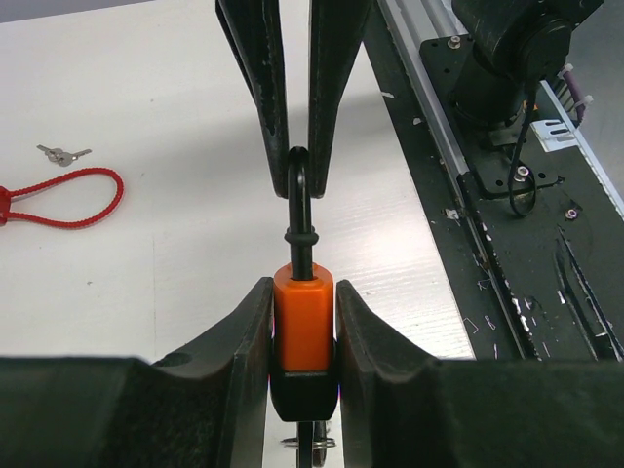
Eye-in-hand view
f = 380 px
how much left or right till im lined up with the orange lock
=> right by 0.1 cm
